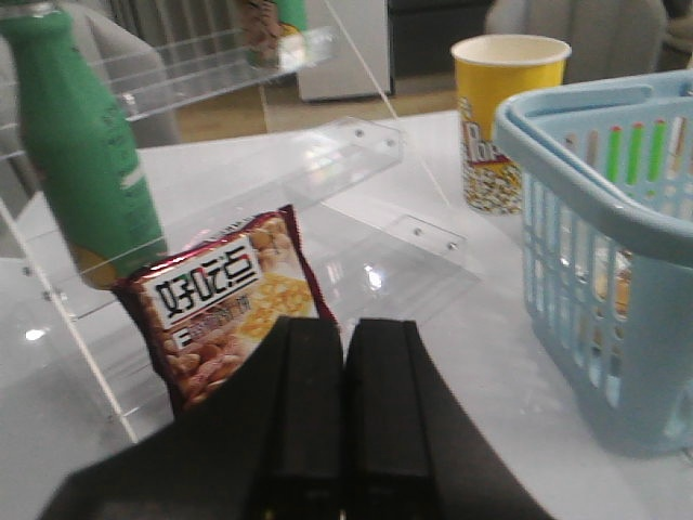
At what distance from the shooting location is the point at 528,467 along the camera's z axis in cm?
34.8

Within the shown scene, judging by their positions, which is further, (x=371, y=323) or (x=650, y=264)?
(x=650, y=264)

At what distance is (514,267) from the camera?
538 mm

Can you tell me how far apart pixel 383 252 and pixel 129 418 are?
0.964 ft

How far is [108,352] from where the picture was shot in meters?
0.472

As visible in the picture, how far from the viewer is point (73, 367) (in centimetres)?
45.8

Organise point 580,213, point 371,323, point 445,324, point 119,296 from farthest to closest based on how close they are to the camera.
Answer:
point 445,324
point 119,296
point 580,213
point 371,323

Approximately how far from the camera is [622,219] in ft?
0.850

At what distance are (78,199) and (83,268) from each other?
0.170 ft

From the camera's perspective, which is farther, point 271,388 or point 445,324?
point 445,324

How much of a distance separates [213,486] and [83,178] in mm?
318

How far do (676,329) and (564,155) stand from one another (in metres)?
0.112

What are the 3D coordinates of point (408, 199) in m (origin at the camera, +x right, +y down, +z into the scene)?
(0.079, -0.046, 0.678)

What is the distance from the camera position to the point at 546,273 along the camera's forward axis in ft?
1.294

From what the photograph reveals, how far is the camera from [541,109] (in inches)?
16.28

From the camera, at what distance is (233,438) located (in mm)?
73

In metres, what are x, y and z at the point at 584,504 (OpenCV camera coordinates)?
(0.144, 0.163, 0.325)

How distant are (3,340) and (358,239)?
36.1 centimetres

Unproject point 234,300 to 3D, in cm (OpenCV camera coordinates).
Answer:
(-8.1, 4.6, 38.0)

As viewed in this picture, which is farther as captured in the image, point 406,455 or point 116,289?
point 116,289

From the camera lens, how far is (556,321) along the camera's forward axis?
1.319 feet

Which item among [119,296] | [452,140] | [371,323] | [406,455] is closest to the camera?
[406,455]

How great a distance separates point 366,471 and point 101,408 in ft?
1.343
